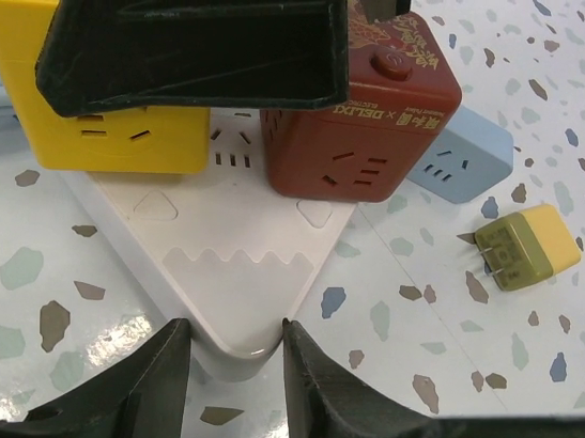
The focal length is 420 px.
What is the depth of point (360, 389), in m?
0.09
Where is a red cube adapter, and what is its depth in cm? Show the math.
Location: (350, 152)
Opposite edges: (293, 196), (426, 25)
Span in the image = √((426 − 293)² + (196 − 25)²) = 217 px
Real span ≈ 8.1 cm
Depth = focal length × real span ÷ span in the image = 420 × 8.1 ÷ 217 = 15.7 cm
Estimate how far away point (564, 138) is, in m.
0.31
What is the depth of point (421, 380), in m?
0.21
